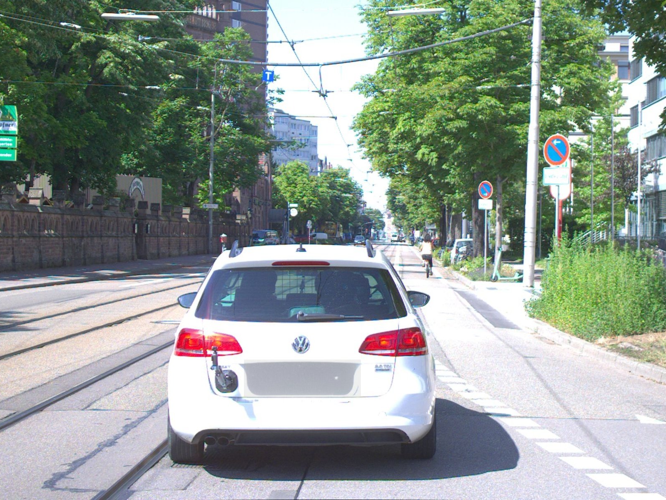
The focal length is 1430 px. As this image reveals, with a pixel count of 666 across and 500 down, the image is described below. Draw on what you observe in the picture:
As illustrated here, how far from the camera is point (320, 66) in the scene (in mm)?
41280

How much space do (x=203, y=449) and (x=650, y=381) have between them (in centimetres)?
883

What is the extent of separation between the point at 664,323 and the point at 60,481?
44.0 ft

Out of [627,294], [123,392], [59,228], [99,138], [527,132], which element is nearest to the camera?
[123,392]

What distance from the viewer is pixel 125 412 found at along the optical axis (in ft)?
40.3

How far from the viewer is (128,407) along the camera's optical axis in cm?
1241

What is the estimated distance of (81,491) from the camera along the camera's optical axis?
28.0 feet

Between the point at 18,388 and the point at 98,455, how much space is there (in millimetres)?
4361

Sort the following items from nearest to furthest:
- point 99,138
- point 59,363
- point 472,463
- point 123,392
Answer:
point 472,463 → point 123,392 → point 59,363 → point 99,138

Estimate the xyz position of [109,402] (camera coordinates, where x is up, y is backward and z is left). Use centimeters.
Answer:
(-135, -1270, 199)

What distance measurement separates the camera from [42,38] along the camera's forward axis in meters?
51.7

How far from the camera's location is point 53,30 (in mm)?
52264

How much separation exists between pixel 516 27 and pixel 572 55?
6643 mm

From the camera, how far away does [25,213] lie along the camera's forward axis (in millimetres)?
47155

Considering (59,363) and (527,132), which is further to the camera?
(527,132)

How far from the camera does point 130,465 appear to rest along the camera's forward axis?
952 centimetres

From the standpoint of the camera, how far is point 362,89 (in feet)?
201

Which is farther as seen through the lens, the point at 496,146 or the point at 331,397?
the point at 496,146

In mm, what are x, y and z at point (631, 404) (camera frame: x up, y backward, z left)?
(-1445, -13479, -2818)

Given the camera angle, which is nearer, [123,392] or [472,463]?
[472,463]

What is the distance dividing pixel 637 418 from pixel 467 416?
4.83 feet

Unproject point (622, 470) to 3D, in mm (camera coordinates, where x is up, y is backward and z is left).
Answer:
(-1446, -9442, -1913)

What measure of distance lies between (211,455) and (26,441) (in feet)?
8.81
